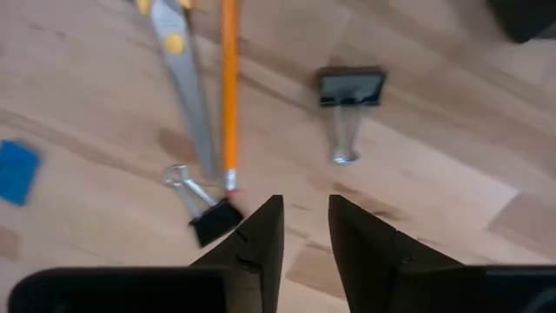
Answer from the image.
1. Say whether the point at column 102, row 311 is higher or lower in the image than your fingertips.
lower
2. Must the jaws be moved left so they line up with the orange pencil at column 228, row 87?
yes
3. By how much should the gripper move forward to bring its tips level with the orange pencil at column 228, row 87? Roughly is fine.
approximately 6 centimeters
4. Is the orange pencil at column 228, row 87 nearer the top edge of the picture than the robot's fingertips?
yes
